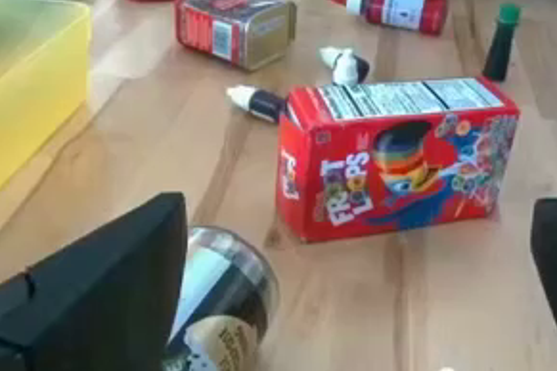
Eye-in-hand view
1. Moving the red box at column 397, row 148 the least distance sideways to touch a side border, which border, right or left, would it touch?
right
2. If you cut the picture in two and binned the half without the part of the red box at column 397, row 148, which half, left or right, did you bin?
left
